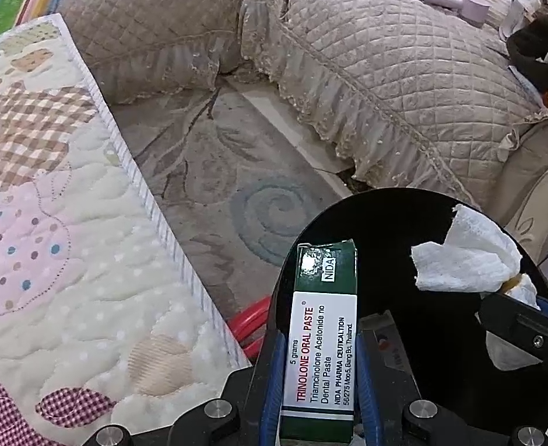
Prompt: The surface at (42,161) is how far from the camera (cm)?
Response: 20.2 cm

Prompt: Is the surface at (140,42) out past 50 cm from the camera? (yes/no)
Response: yes

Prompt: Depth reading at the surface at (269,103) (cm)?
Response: 103.1 cm

